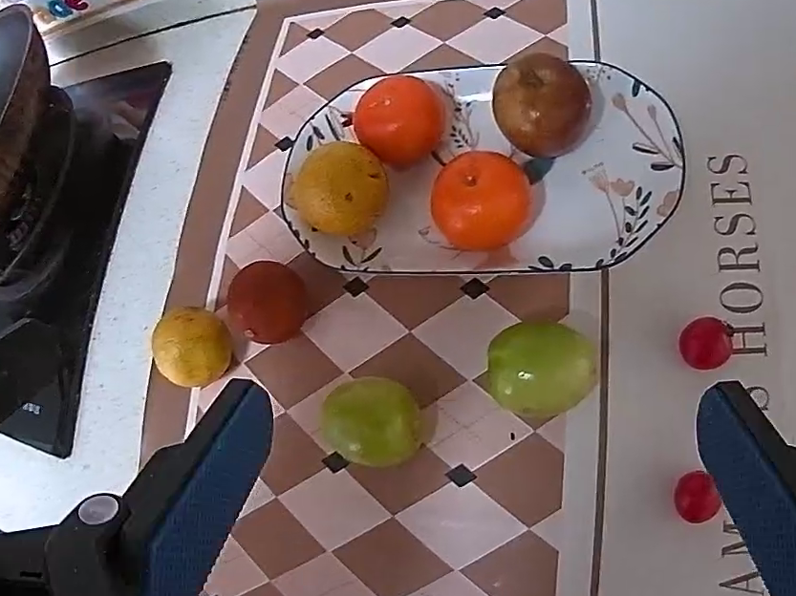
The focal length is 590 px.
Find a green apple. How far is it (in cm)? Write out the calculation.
Pixel: (542, 368)
Edge pixels: (487, 370), (597, 370)
Apparent span = 597 − 487 = 110 px
Physical span ≈ 6.0 cm
Distance from the camera = focal length × physical span / apparent span = 590 × 6.0 / 110 = 32.2 cm
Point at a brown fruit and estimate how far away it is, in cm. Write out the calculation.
Pixel: (542, 100)
Edge pixels: (541, 53), (541, 157)
Apparent span = 157 − 53 = 104 px
Physical span ≈ 6.8 cm
Distance from the camera = focal length × physical span / apparent span = 590 × 6.8 / 104 = 38.6 cm
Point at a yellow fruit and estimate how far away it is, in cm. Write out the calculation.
Pixel: (340, 191)
Edge pixels: (319, 230), (363, 147)
Apparent span = √((363 − 319)² + (230 − 147)²) = 94 px
Physical span ≈ 6.1 cm
Distance from the camera = focal length × physical span / apparent span = 590 × 6.1 / 94 = 38.3 cm
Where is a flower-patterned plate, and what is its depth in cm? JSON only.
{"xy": [600, 200], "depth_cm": 38.4}
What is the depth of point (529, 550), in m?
0.310
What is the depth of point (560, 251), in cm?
36.9
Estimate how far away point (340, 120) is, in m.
0.440
